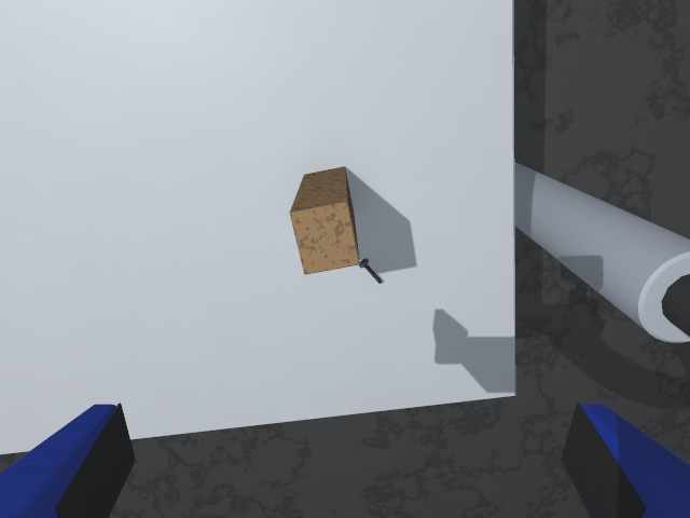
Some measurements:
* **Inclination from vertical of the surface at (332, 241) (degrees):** 90 degrees
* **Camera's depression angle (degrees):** 70 degrees
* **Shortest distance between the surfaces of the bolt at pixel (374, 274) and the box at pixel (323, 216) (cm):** 4 cm
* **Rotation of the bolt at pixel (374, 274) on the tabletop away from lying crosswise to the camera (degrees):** 50 degrees
